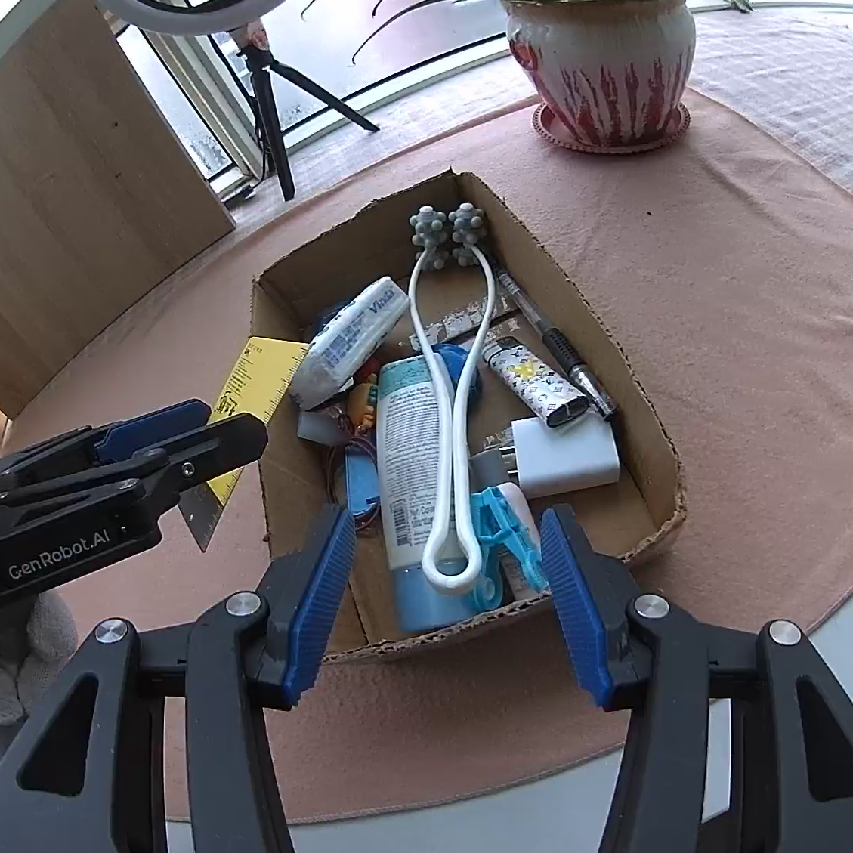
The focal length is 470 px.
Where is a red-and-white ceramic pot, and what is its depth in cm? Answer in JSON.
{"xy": [609, 66], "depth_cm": 25.9}
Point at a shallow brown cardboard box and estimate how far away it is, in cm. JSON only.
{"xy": [630, 517], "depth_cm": 20.1}
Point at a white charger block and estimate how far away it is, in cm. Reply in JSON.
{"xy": [576, 455], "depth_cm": 20.1}
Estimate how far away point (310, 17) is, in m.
0.45
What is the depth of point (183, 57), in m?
0.38
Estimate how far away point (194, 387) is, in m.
0.37
